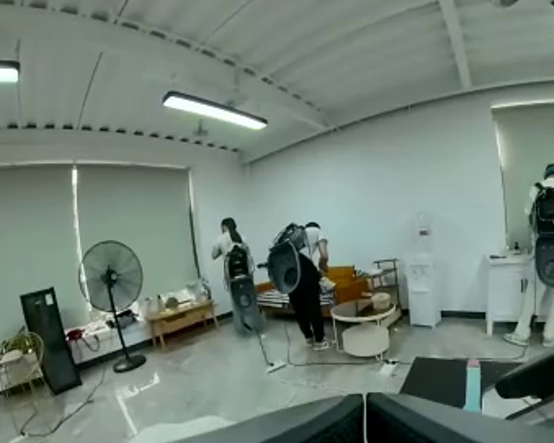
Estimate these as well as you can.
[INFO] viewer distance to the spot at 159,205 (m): 3.9
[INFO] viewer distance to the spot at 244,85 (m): 2.5
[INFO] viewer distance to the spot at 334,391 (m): 1.5
